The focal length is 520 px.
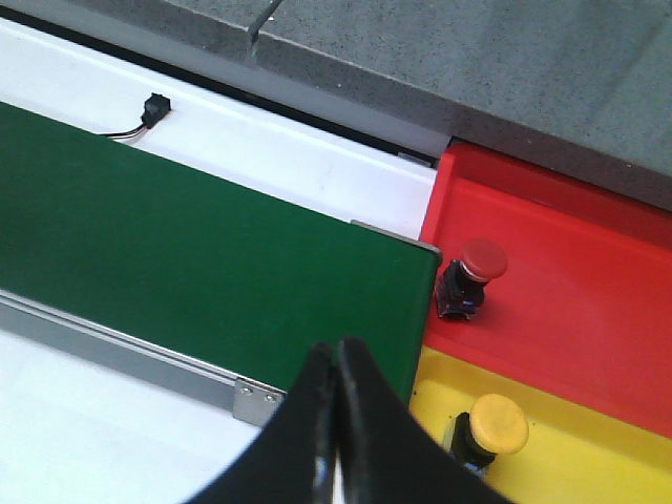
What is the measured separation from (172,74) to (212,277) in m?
0.323

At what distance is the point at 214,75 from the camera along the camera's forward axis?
57.6 cm

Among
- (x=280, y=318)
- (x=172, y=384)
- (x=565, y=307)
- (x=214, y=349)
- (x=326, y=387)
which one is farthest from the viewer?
(x=565, y=307)

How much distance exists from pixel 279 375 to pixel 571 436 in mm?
249

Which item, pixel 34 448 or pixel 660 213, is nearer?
pixel 34 448

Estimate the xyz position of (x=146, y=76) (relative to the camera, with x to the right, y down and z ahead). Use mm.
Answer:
(-208, -183, 580)

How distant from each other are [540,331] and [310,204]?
0.245 meters

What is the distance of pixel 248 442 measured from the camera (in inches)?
14.69

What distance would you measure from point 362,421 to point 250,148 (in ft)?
1.603

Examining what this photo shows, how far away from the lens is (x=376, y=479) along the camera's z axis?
0.214ft

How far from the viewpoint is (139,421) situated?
1.201ft

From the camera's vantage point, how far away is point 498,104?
512 millimetres

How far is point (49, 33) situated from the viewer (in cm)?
59.4

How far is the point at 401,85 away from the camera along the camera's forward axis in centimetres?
50.5

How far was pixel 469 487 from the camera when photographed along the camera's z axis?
0.063 m

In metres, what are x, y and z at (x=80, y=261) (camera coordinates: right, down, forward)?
(-0.172, 0.015, 0.354)

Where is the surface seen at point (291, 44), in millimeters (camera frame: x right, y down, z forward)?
(-41, -191, 508)

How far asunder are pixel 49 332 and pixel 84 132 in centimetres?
16.0

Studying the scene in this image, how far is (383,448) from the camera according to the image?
0.239 ft

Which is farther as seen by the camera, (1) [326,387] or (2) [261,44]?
(2) [261,44]

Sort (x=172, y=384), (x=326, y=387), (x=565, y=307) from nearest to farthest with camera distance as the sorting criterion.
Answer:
(x=326, y=387) < (x=172, y=384) < (x=565, y=307)

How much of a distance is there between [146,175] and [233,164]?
12.8 cm

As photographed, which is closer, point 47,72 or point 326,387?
point 326,387
